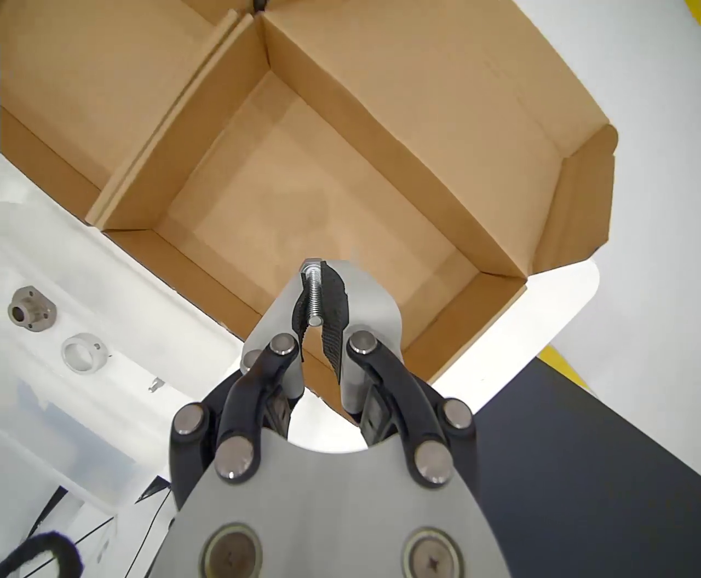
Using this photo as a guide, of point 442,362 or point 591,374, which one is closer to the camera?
point 442,362

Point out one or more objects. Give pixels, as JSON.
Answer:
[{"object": "threaded metal bolt", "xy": [314, 304]}]

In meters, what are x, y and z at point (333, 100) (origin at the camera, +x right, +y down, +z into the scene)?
(0.000, -0.152, 0.219)

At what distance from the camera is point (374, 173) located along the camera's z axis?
26.9 cm

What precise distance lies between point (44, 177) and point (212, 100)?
166 millimetres

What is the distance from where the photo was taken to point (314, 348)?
0.305m

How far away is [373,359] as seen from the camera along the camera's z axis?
81 millimetres

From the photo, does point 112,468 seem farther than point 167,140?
Yes

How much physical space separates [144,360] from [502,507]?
0.933 metres

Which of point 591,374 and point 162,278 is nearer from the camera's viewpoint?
point 162,278

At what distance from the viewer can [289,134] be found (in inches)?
10.27

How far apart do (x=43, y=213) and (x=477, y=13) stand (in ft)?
1.714

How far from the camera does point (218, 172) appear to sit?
268 millimetres

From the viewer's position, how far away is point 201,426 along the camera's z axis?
0.067 metres

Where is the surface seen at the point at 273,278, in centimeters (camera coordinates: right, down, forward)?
(-6.7, -0.1, 29.1)

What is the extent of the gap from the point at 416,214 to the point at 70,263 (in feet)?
1.264

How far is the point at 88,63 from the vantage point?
0.241 m

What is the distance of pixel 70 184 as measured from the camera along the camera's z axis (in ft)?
0.787
